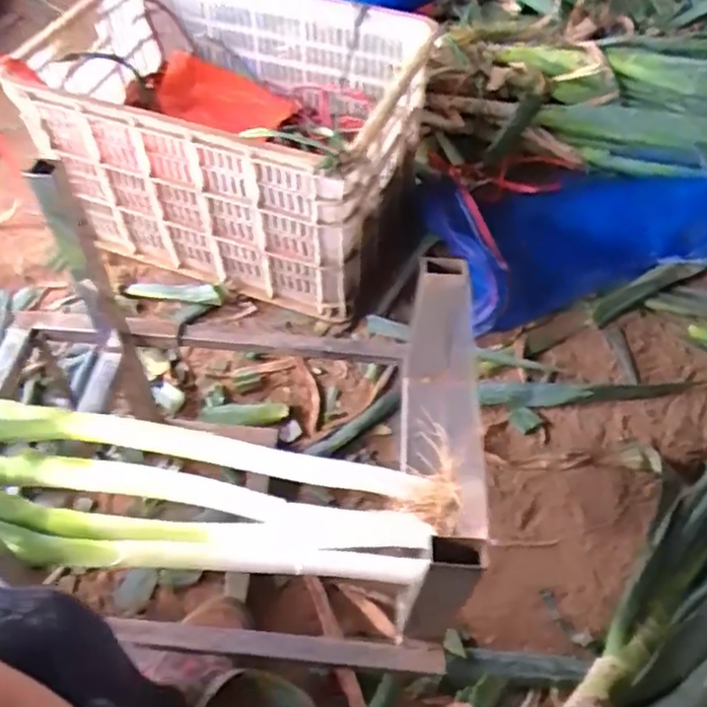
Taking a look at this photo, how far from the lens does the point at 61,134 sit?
924mm

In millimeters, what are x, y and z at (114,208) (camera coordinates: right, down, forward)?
(-360, -219, 999)

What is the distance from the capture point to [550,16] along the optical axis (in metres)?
1.209

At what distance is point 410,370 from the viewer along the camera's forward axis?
0.739m

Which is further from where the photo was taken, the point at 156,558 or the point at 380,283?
the point at 380,283

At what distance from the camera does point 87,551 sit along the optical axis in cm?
57.5

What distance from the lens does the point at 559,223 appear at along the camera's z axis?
3.526 feet

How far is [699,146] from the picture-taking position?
1063 millimetres

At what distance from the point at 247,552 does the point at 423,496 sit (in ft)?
0.531

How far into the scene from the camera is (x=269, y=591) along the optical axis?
76.1 cm

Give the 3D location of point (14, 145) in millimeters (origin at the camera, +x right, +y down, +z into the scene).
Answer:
(-539, -331, 1047)

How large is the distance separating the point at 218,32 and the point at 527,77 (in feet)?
1.682

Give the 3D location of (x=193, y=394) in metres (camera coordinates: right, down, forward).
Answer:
(-0.223, 0.058, 0.932)

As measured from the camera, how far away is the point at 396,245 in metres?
0.996

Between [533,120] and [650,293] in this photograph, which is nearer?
[650,293]

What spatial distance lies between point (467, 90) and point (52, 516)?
951 millimetres

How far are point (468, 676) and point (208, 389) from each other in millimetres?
490

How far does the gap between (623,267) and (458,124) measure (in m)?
0.383

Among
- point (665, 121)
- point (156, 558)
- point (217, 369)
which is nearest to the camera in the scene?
point (156, 558)

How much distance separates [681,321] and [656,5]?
0.669m

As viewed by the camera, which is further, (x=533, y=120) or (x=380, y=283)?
(x=533, y=120)

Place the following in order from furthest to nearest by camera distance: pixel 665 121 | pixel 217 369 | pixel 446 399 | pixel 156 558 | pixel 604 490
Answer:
pixel 665 121
pixel 217 369
pixel 604 490
pixel 446 399
pixel 156 558

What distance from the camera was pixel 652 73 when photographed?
44.55 inches
